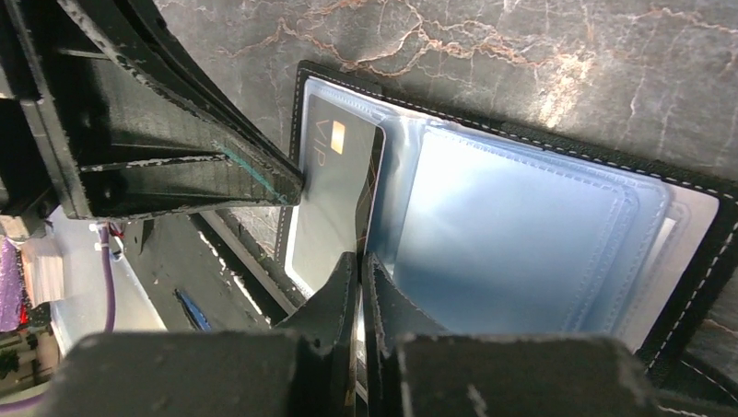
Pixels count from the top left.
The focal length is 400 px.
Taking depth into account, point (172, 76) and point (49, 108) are 0.038 metres apart.
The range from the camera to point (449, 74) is 0.131 metres.
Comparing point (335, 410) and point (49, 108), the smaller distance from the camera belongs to point (335, 410).
